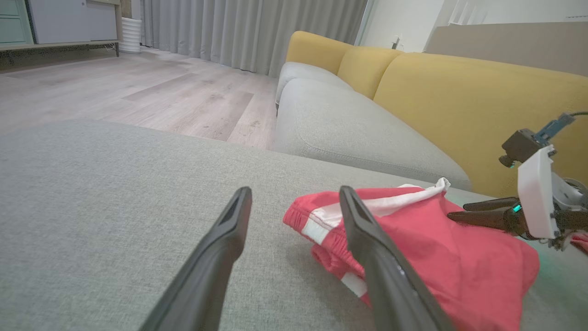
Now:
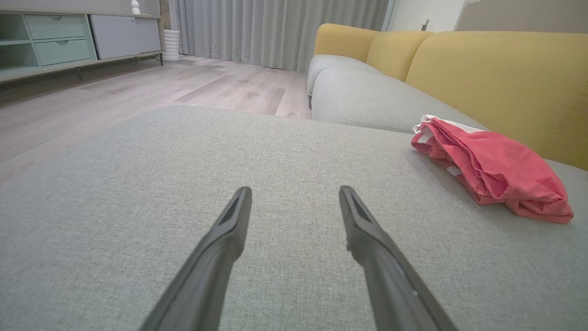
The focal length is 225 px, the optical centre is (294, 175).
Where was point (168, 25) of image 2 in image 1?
[128, 13]
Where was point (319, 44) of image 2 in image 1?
[292, 51]
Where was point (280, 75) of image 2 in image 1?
[250, 78]
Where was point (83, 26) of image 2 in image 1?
[17, 4]
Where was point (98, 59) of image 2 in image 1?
[35, 44]
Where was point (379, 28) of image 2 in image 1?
[352, 41]
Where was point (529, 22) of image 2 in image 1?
[496, 51]
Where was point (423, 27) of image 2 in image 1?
[394, 46]
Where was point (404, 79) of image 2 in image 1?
[372, 96]
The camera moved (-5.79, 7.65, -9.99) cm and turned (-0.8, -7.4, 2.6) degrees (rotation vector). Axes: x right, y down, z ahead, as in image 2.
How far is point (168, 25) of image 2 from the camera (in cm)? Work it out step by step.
Match in image 1: (128, 13)
Lens distortion: too large to triangulate
Depth ≈ 280.4 cm
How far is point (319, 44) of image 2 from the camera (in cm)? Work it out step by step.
Match in image 1: (292, 51)
Lens distortion: small
Corrected for the turn = (292, 51) rotated by (0.8, 7.4, -2.6) degrees = (315, 46)
Parallax in x = 315 − 319 = -4 px, too small to triangulate
Depth ≈ 260.7 cm
